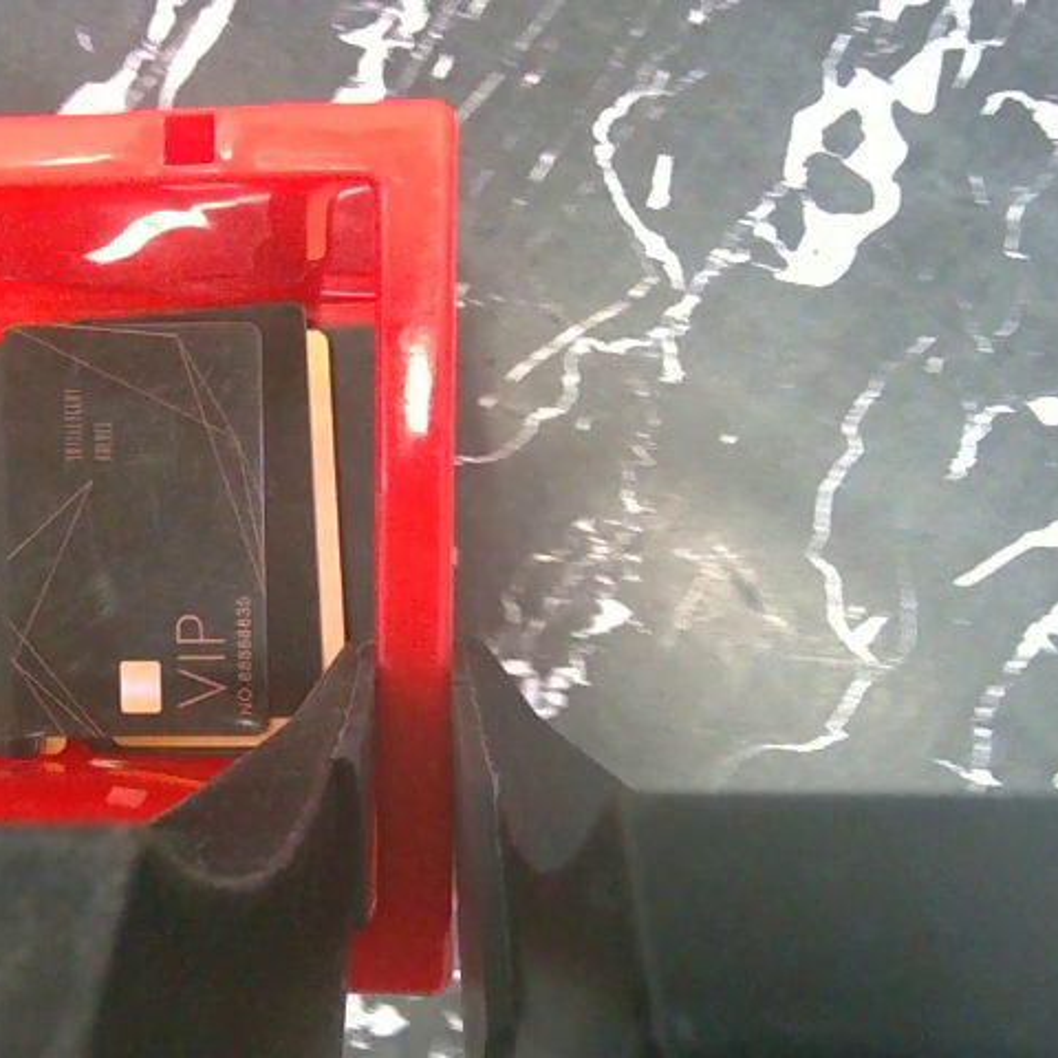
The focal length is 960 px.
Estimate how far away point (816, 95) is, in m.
0.194
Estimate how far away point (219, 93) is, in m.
0.205
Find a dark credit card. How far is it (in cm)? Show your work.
Pixel: (133, 395)
Edge pixels: (132, 322), (138, 734)
Apparent size = √((138 − 132)² + (734 − 322)²) = 412 px
Real size ≈ 7.6 cm
Depth = focal length × real size / apparent size = 960 × 7.6 / 412 = 17.7 cm
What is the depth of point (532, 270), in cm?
20.0
